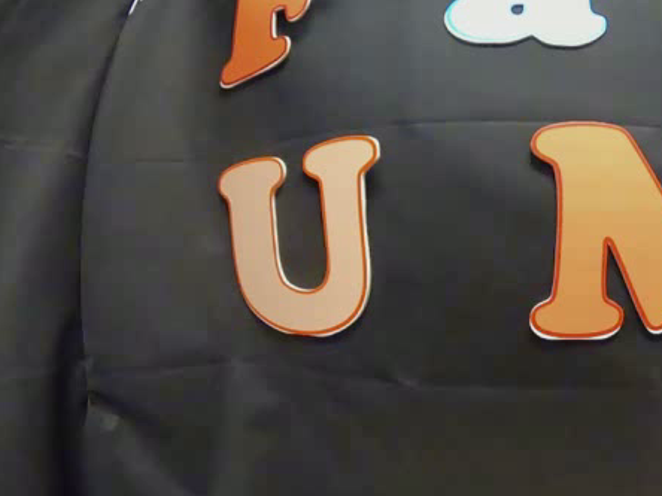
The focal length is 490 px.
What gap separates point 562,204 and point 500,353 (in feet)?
0.77

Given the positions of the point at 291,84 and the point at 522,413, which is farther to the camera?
the point at 291,84

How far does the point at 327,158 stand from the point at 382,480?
54.2 cm

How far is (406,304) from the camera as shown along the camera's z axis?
24.83 inches

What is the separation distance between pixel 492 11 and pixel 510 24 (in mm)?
43

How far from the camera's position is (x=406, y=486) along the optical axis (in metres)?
0.61

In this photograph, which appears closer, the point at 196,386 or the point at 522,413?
the point at 522,413

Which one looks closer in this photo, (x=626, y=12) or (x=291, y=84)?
(x=626, y=12)

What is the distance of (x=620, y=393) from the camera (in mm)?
494

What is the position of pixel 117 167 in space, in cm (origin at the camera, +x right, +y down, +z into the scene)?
(-39.2, -17.3, 78.9)

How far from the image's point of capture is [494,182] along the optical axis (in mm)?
589

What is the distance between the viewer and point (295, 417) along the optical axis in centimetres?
69.7

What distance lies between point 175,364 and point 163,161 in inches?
15.14

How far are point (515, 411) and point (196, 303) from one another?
0.54m

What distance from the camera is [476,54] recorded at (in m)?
0.62

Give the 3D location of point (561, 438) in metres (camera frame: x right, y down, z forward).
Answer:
(0.292, 0.283, 0.521)

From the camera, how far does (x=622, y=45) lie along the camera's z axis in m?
0.53

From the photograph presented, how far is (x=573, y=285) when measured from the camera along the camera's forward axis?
532 mm

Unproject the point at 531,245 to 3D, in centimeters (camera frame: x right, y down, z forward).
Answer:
(24.9, -0.9, 56.0)

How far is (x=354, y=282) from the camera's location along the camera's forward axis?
663 mm

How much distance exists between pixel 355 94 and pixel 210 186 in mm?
298
